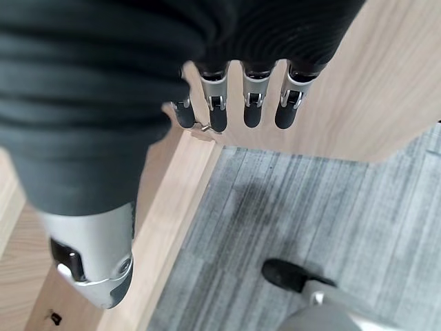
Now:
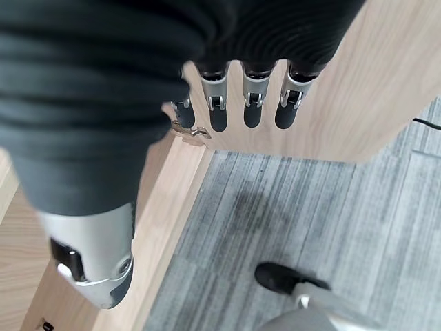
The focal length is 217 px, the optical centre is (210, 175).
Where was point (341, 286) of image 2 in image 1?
[348, 285]
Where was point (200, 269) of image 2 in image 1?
[206, 265]
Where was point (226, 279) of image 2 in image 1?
[233, 275]
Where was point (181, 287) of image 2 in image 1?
[188, 281]
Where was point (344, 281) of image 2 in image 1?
[351, 280]
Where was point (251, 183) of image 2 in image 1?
[260, 180]
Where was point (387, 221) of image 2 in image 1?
[398, 222]
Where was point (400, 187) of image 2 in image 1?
[412, 187]
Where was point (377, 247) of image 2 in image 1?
[387, 247]
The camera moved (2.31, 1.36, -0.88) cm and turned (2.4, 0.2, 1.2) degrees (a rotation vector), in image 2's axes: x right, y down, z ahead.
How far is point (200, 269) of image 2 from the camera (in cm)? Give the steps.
In image 1: (206, 265)
Lens distortion: small
With the camera's turn undone = (206, 265) rotated by (-2.4, -0.2, -1.2) degrees = (207, 276)
Shift in x = 207 − 200 = 7 px, too small to triangulate
Estimated depth ≈ 64.1 cm
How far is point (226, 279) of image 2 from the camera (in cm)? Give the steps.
In image 1: (233, 275)
Lens distortion: small
With the camera's turn undone = (233, 275) rotated by (-2.4, -0.2, -1.2) degrees = (235, 286)
Shift in x = 235 − 226 = 9 px, too small to triangulate
Estimated depth ≈ 61.4 cm
